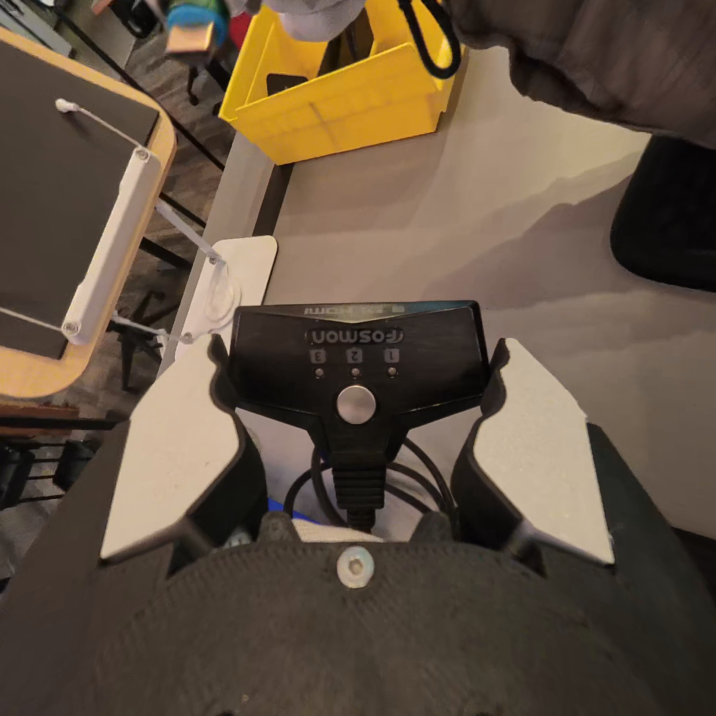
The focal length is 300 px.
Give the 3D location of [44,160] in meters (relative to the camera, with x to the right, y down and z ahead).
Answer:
(-0.312, -0.197, 0.299)

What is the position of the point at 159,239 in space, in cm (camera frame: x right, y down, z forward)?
(-147.0, -87.7, 221.9)

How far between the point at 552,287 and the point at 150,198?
417mm

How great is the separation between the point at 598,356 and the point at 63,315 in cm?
48.4

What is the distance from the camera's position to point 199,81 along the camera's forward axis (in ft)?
8.416

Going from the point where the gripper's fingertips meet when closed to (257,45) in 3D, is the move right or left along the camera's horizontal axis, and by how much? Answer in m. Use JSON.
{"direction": "left", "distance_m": 0.146}

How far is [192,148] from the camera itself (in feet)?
7.631

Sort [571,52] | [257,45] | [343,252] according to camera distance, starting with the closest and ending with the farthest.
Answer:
1. [571,52]
2. [343,252]
3. [257,45]

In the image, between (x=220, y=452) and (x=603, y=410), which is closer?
(x=220, y=452)

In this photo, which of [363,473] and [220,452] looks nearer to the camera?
[220,452]

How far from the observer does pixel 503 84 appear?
335mm

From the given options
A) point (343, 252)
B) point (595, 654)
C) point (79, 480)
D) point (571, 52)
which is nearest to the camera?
point (595, 654)

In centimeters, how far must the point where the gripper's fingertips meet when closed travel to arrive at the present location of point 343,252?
27.5

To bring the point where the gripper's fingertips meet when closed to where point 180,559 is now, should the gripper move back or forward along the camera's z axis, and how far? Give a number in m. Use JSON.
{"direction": "back", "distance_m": 0.086}

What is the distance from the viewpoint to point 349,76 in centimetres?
31.1

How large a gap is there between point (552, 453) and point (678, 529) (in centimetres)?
21.8

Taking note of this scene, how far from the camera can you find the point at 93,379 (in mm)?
2163

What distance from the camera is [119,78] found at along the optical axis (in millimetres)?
3676

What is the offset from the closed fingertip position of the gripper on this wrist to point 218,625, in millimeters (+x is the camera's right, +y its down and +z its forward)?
(-20, 49, -100)

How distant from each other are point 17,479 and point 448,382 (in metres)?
2.226

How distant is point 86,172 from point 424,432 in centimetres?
42.9

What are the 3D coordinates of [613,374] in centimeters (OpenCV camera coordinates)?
(19.7, 1.3, 23.1)

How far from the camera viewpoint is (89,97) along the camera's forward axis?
31.4 centimetres

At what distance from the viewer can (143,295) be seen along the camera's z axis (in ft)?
6.983

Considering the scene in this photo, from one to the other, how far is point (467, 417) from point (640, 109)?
0.240 meters

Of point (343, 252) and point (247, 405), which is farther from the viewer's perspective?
point (343, 252)

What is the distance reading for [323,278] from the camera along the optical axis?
393mm
